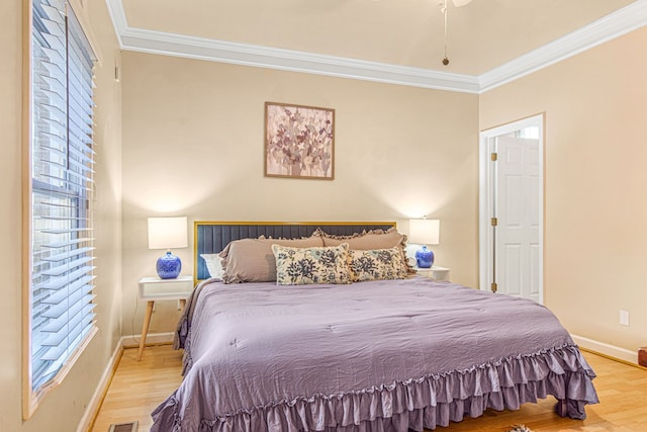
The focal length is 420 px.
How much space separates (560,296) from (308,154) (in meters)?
2.80

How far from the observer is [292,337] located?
1.95m

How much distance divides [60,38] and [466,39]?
3328mm

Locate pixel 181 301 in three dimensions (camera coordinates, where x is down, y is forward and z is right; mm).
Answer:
(764, 3711, -1264)

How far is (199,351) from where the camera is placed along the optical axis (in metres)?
2.13

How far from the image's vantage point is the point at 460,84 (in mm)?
4891

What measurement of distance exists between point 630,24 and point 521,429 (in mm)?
3200

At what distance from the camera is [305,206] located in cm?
429

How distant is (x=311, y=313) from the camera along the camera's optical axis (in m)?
2.32

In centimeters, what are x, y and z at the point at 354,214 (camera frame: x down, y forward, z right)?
(-1, 446, 33)

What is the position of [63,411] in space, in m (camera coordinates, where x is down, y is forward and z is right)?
(0.83, 1.78, -1.11)

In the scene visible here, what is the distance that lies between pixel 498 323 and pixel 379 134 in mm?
2730

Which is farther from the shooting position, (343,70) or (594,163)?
(343,70)

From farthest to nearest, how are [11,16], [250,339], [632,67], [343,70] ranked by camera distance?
1. [343,70]
2. [632,67]
3. [250,339]
4. [11,16]

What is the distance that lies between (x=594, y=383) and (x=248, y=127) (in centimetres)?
354

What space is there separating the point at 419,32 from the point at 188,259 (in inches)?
115

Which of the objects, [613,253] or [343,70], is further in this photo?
[343,70]

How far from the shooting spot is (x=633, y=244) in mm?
3330

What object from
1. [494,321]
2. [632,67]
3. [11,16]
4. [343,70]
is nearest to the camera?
[11,16]

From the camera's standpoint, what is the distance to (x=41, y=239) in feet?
5.07

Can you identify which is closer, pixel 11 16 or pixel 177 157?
pixel 11 16

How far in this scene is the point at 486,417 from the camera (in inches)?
95.3

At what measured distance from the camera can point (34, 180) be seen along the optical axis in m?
1.44
